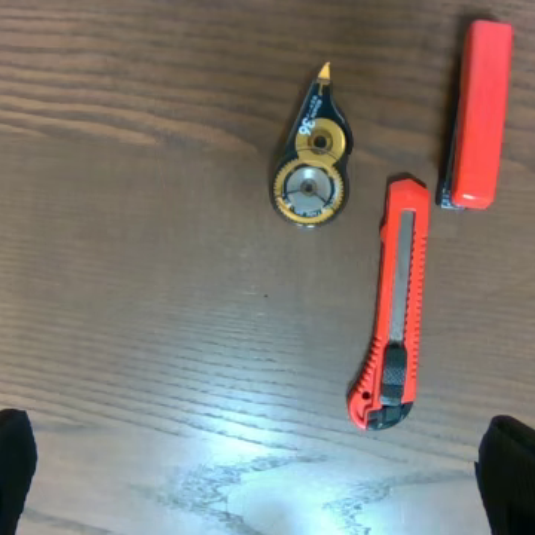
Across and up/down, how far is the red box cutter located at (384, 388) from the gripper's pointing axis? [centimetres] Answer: 7.7 cm to the right / 11.5 cm down.
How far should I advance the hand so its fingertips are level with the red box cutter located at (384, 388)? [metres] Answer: 0.152 m.
